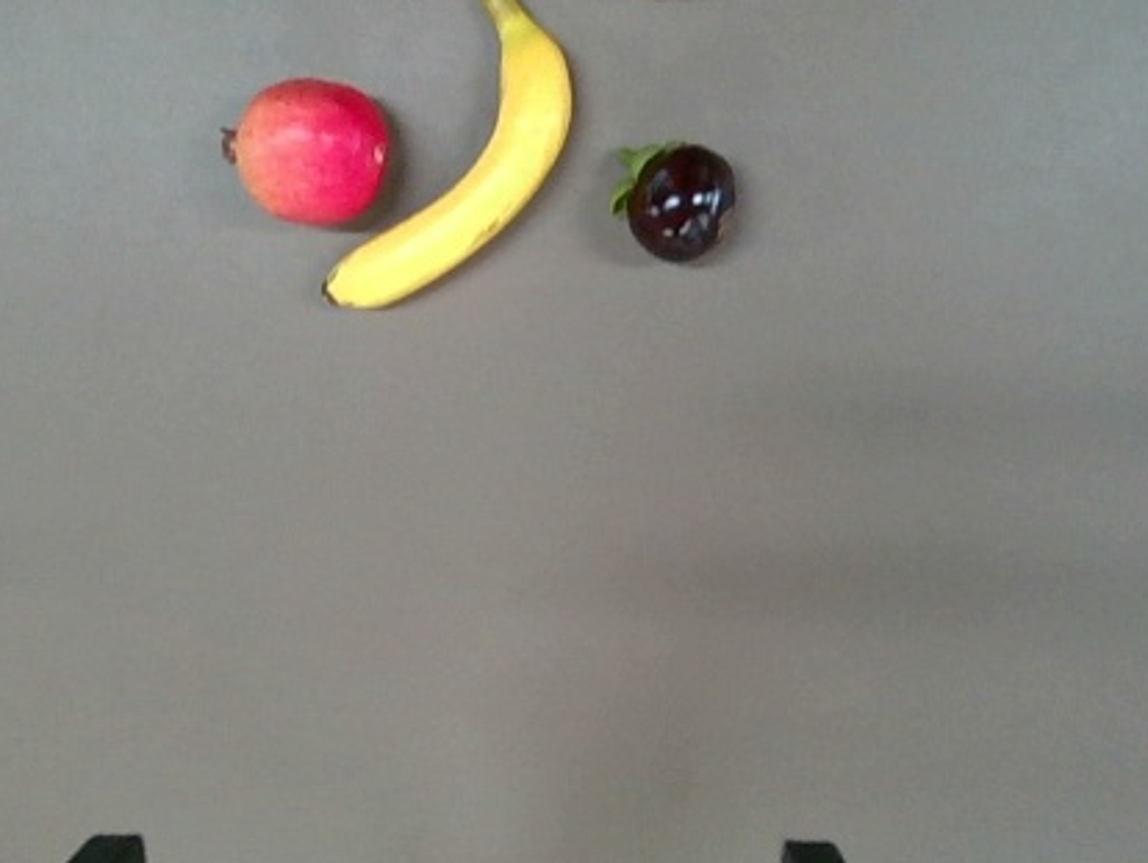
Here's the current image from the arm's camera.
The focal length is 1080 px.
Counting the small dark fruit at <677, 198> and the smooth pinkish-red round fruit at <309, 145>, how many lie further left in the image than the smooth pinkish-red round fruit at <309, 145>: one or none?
none
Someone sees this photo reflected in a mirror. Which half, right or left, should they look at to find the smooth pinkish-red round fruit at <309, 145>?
right
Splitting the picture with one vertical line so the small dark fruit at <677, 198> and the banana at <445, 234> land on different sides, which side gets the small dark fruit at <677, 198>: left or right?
right
